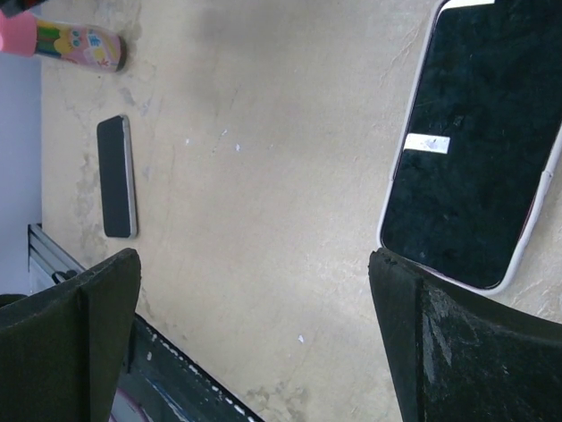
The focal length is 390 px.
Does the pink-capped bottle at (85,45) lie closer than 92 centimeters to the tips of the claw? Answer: Yes.
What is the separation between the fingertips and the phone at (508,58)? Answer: ~0.154 meters.
